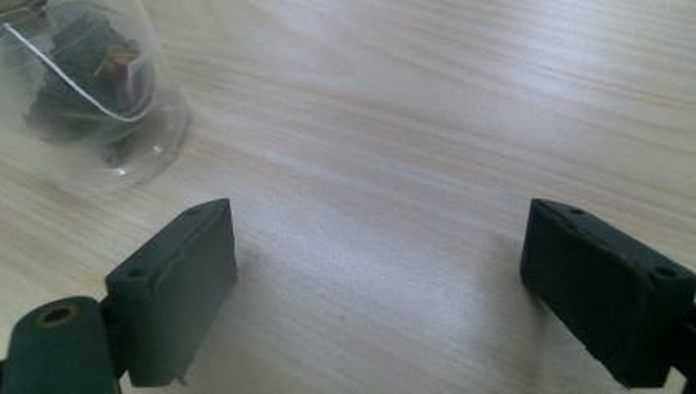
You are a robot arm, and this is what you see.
**What's the distance to pixel (570, 222) from the camera position? Round it. Reply in plain English.**
In camera coordinates, pixel (570, 222) has a depth of 7 centimetres.

**I'd like to know the distance between pixel (398, 278) and pixel (649, 58). Round it. Reply in plain English.**
The real-world distance between pixel (398, 278) and pixel (649, 58) is approximately 14 centimetres.

**What's the camera depth reading for pixel (371, 201)? Round it. Reply in plain English.**
The depth of pixel (371, 201) is 11 centimetres.

